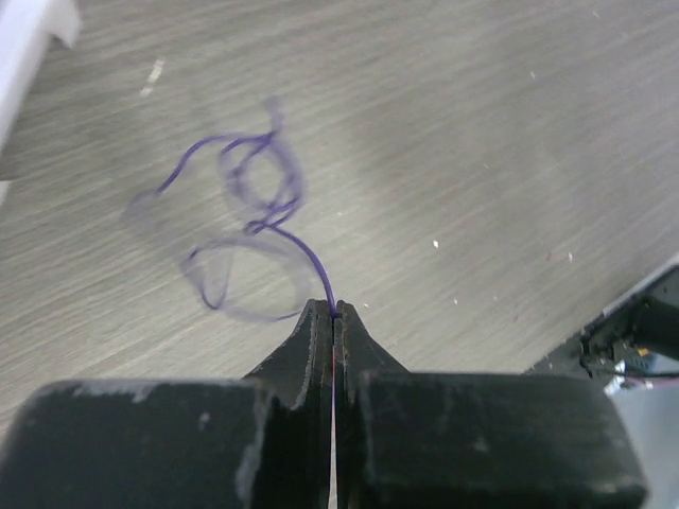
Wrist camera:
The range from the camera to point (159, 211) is 0.252 m.
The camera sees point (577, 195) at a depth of 0.425 m.
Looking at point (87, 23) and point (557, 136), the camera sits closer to point (87, 23).
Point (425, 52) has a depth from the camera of 0.311 m.
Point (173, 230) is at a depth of 0.258 m.
